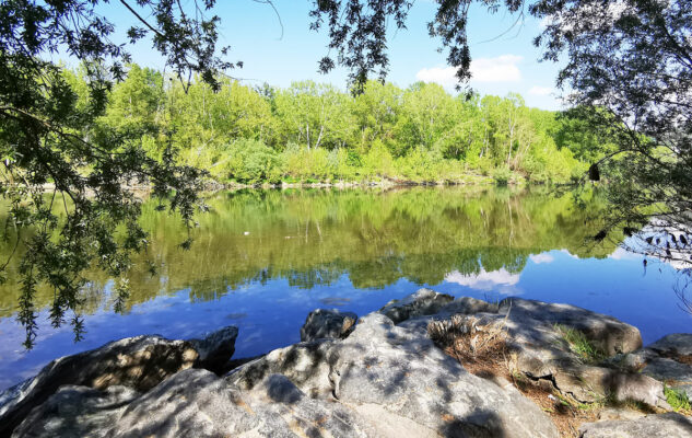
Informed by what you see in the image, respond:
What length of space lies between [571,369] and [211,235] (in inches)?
722

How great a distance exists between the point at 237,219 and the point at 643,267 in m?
21.9

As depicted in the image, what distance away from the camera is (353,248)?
17.6 metres

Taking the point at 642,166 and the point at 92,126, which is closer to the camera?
the point at 92,126

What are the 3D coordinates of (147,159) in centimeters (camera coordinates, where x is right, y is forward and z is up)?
(-295, 557, 88)

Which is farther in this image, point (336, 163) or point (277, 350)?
point (336, 163)

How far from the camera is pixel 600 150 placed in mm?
9180

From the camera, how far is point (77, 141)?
19.3 feet

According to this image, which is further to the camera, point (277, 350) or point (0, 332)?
point (0, 332)

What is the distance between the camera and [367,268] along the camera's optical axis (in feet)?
46.8

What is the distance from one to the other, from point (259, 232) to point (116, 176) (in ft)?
51.1

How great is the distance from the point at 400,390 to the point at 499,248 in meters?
15.2

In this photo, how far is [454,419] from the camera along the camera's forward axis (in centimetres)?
347

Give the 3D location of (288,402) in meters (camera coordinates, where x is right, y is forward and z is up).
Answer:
(-0.52, 3.35, -1.63)

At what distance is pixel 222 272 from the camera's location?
13742 mm

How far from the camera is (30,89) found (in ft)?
15.6

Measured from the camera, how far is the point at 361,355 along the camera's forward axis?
461 centimetres

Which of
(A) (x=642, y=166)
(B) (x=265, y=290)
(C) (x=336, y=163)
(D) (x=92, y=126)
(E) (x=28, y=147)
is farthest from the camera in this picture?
(C) (x=336, y=163)

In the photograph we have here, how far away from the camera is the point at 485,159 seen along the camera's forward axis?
7331cm

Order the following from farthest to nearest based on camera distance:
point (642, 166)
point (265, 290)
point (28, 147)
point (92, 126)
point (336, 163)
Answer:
point (336, 163) → point (265, 290) → point (642, 166) → point (92, 126) → point (28, 147)

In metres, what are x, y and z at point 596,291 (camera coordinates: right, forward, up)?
(7.81, 11.73, -2.27)

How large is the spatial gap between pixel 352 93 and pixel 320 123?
6722 centimetres

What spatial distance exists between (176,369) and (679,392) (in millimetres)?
6873
